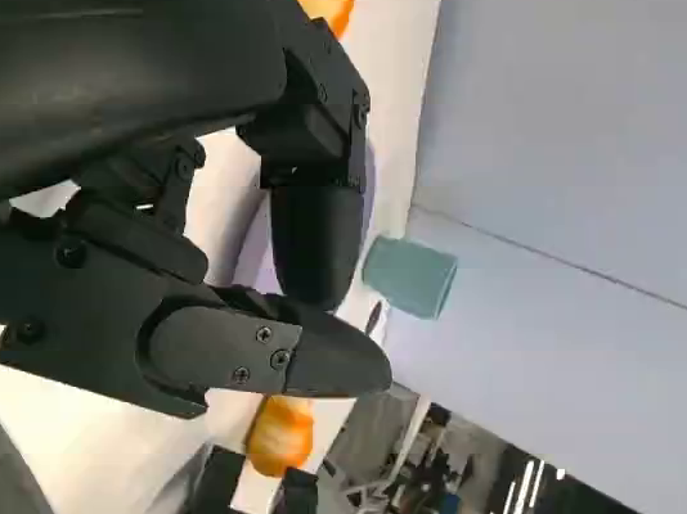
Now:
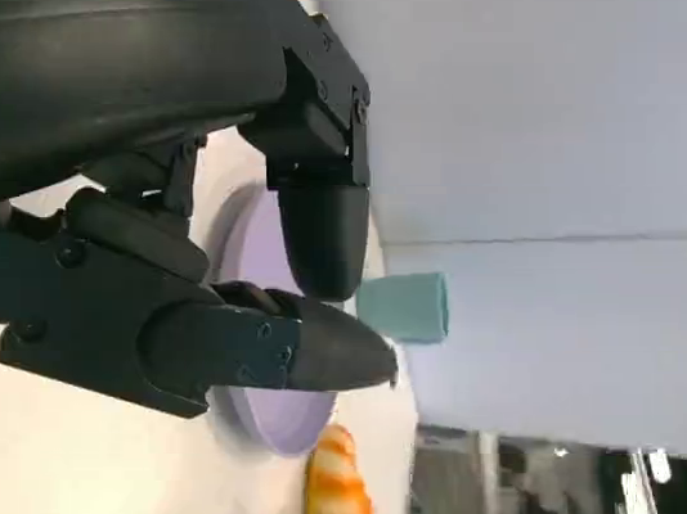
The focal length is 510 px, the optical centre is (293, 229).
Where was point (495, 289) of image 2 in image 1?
[498, 287]
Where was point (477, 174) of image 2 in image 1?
[533, 177]
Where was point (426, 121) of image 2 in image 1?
[507, 106]
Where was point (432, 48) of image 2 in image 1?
[550, 35]
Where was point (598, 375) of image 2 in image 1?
[555, 396]
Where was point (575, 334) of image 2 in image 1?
[552, 355]
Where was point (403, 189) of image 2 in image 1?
[453, 162]
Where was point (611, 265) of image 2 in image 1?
[618, 311]
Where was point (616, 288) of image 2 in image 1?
[611, 332]
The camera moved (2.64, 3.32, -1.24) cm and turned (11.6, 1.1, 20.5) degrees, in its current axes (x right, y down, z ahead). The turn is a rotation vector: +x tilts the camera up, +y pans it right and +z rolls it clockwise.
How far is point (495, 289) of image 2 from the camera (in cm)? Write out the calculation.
Same point in image 1: (498, 287)
Lens distortion: small
Without the rotation = (498, 287) rotated by (-11.6, -1.1, -20.5) degrees = (519, 315)
Disparity in y = 315 - 289 = 26 px
Pixels from centre = 315 - 229 = 86 px
Depth = (focal length * move down - pixels from centre * move ahead) / disparity = (510 * 3.32 - 86 * (-1.24)) / 26 = (1693.2 - (-106.64)) / 26 = 1799.84 / 26 = 69.2 cm
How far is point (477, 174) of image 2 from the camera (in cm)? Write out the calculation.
Same point in image 1: (533, 177)
Lens distortion: small
Without the rotation = (533, 177) rotated by (-11.6, -1.1, -20.5) degrees = (503, 201)
Disparity in y = 201 - 174 = 27 px
Pixels from centre = 201 - 229 = -28 px
Depth = (focal length * move down - pixels from centre * move ahead) / disparity = (510 * 3.32 - (-28) * (-1.24)) / 27 = (1693.2 - 34.72) / 27 = 1658.48 / 27 = 61.4 cm
